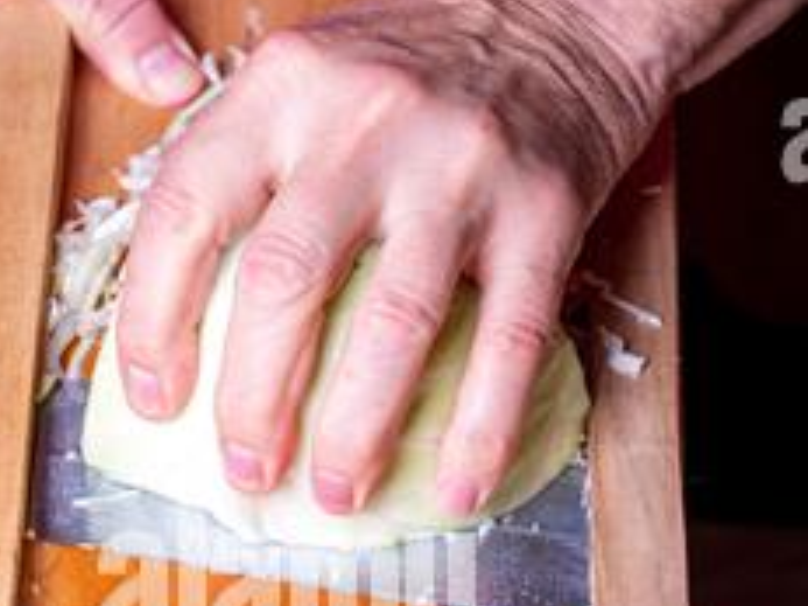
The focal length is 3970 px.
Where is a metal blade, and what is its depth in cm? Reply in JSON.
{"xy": [410, 572], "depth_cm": 119.5}
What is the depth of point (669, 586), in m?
1.17
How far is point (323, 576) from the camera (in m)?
1.20
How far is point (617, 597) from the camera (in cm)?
116.8
